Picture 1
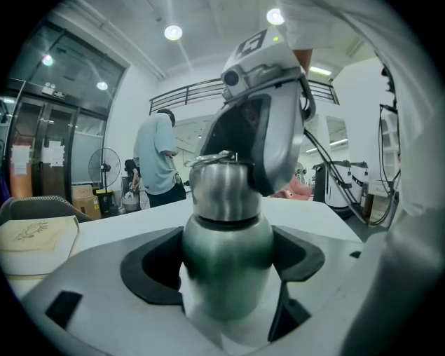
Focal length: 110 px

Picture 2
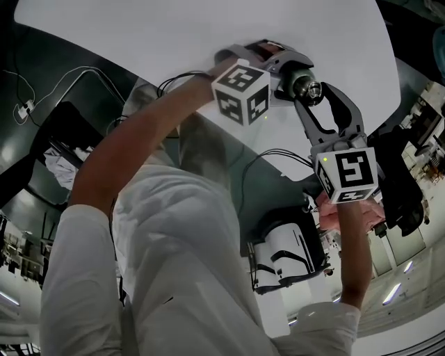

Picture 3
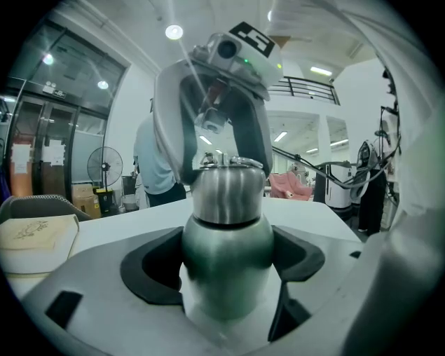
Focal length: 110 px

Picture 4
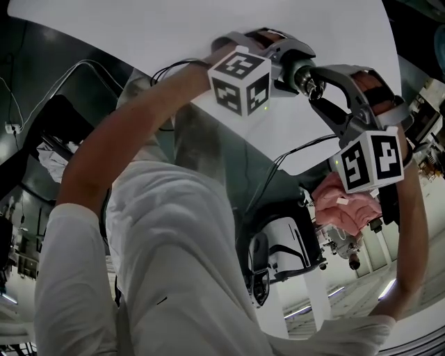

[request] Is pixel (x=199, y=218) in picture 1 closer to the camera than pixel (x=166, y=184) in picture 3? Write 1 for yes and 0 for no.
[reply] 1
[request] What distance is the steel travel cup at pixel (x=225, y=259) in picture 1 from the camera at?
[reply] 5.9 cm
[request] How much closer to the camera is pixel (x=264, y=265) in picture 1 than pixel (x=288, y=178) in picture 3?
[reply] 197.4 cm
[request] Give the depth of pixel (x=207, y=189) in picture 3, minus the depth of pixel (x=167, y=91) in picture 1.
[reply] -272.4 cm
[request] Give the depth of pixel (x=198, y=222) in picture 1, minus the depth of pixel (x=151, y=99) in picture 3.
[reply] -279.1 cm
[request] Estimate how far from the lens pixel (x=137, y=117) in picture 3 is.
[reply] 253.7 cm
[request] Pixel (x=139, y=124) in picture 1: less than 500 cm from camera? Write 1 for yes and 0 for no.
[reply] 1
